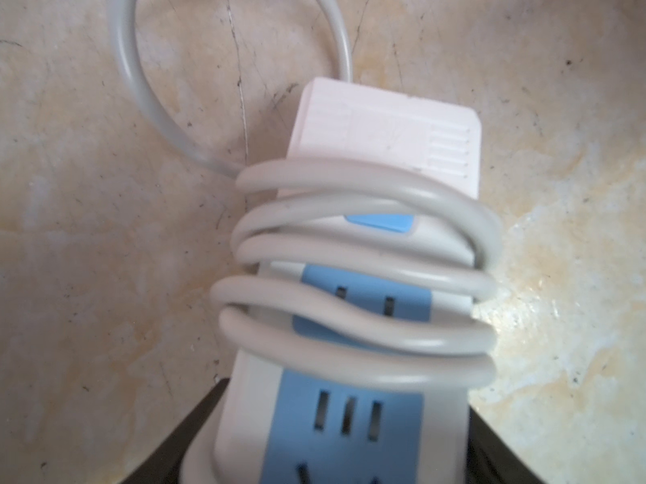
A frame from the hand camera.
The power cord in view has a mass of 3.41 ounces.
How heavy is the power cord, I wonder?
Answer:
The power cord has a mass of 3.41 ounces.
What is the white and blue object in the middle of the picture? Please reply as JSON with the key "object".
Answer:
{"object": "power strip"}
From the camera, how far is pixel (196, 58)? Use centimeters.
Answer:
13.1 cm
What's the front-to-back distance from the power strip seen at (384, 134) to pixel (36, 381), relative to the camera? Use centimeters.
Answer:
5.8 cm
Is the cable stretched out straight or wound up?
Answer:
Wound up in several loops
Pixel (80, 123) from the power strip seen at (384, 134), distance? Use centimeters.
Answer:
14.7 cm
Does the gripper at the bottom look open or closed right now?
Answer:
The gripper looks open, with its two dark fingers spread to either side at the bottom of the picture.
